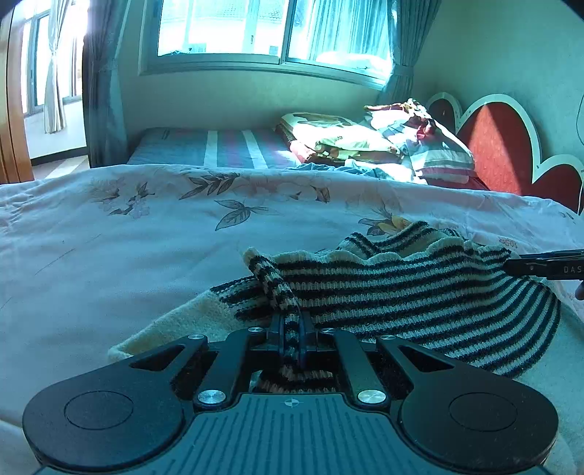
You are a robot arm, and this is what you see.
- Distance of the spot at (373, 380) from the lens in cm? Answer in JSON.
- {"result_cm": 6.8}
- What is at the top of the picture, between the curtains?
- A window
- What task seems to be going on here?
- Handling or folding a garment
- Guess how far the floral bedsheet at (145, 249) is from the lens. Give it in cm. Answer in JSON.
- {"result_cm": 20.1}
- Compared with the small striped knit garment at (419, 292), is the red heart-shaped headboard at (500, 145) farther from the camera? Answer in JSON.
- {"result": true}
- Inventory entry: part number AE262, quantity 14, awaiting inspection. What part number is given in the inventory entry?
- The part number is AE262.
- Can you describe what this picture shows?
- A black gripper is at a dark and pale striped garment on a bed with a leaf-patterned sheet, with a window, curtains and piled fabrics behind it.
